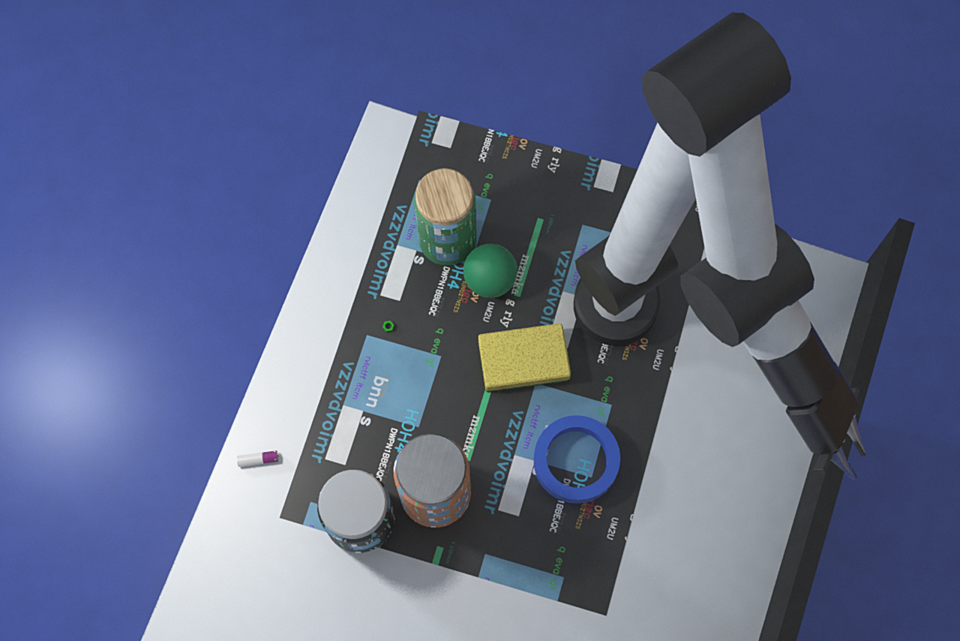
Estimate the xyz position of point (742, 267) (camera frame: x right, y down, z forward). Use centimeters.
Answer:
(23.3, -4.7, 124.8)

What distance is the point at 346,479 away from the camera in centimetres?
163.9

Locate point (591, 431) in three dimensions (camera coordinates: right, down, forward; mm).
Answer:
(138, 137, 1740)

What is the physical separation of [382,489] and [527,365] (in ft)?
0.837

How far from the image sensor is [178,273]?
2630mm

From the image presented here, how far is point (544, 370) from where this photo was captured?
175.9 cm

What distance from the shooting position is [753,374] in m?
1.784

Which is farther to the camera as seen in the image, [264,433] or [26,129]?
[26,129]

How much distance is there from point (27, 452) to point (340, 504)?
1.109 metres

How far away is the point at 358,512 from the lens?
162.7 cm

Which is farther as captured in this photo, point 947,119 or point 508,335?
point 947,119

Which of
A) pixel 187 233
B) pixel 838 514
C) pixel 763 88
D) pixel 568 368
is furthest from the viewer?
pixel 187 233

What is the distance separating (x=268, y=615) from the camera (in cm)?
169.5

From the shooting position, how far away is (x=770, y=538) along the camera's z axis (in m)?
1.720

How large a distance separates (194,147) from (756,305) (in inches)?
66.34

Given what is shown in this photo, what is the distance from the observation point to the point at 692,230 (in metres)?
1.844

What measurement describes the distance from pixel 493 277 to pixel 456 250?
0.061 meters
